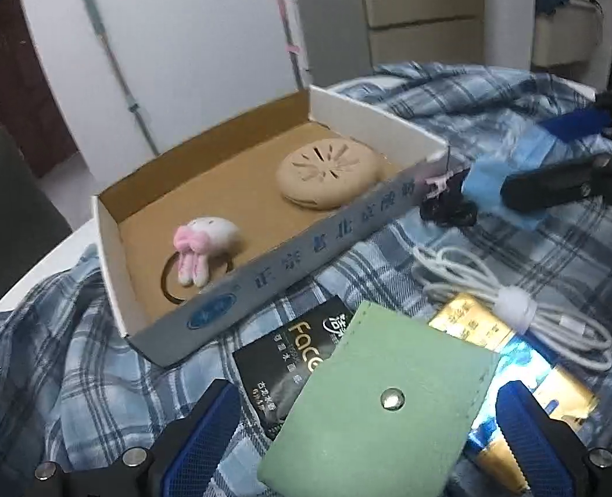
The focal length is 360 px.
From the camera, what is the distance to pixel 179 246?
0.758 ft

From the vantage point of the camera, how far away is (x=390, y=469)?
4.50 inches

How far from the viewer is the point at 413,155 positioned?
0.888 ft

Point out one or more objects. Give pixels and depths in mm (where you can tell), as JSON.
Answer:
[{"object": "gold packet", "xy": [566, 393], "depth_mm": 114}, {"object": "coiled white cable", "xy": [514, 306]}, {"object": "green snap pouch", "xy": [380, 434], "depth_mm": 124}, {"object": "black sachet", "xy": [287, 352], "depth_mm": 163}]

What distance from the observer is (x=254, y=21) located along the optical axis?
116.4 centimetres

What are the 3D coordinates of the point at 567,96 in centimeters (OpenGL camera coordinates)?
(28.1, 18.4, -29.6)

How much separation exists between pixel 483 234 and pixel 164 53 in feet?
4.224

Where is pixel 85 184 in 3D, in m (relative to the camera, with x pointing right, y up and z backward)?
(-1.885, 0.571, -2.571)

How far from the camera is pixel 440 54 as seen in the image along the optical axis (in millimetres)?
1043

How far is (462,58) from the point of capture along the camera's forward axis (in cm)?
109.6

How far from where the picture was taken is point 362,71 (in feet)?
3.508

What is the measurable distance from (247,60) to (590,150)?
129.3cm

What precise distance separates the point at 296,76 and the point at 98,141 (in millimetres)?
752

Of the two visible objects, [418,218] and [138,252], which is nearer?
[418,218]

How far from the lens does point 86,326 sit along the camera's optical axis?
206 millimetres

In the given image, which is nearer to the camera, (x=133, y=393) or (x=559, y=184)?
(x=559, y=184)

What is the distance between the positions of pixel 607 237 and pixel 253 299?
0.812 feet

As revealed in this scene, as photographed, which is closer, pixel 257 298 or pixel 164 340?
pixel 164 340
